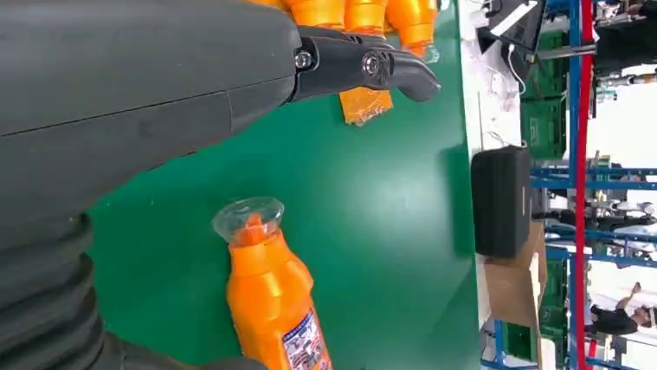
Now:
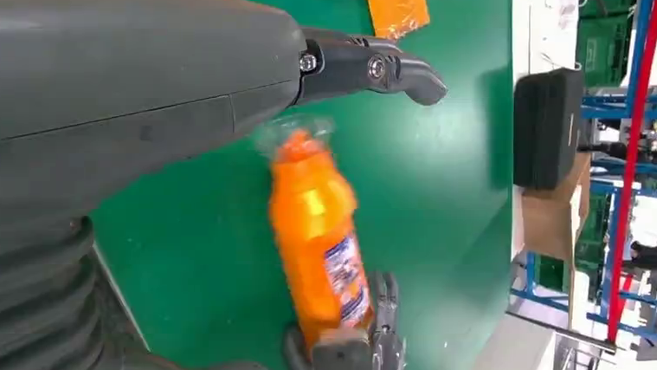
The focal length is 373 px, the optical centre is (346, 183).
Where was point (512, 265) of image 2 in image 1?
[481, 334]
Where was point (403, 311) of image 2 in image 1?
out of view
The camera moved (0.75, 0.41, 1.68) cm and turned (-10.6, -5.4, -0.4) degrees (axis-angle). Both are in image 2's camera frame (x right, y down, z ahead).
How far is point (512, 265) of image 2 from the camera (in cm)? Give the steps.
Match in image 1: (481, 334)
Lens distortion: small
Corrected for the turn = (481, 334) rotated by (10.6, 5.4, 0.4) degrees = (513, 264)
Shift in x = 513 - 512 = 1 px, too small to triangulate
Depth by eye ≈ 86.5 cm
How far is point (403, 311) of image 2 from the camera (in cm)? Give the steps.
Match in image 1: out of view, so can't triangulate
Depth by eye ≈ 54.7 cm
